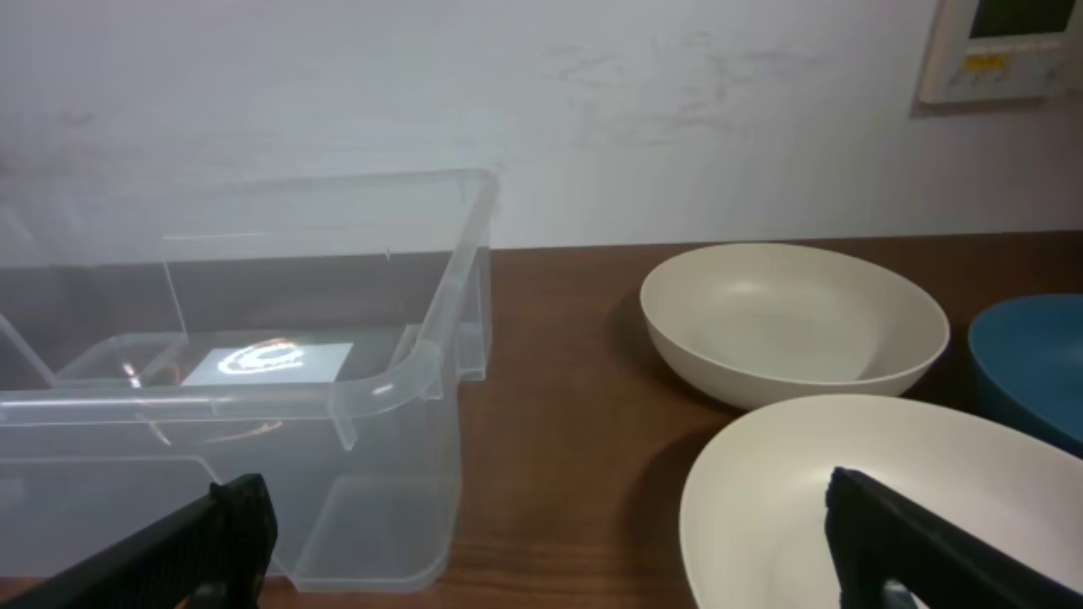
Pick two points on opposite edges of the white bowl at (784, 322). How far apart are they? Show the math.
Actual size ≈ 19.3 cm
Edge pixels: (652, 334), (940, 308)
Size in pixels = sqrt((940 - 652)^2 + (334 - 308)^2) = 289 px
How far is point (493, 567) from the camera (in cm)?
27.5
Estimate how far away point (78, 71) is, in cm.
56.6
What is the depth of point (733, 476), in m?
0.27
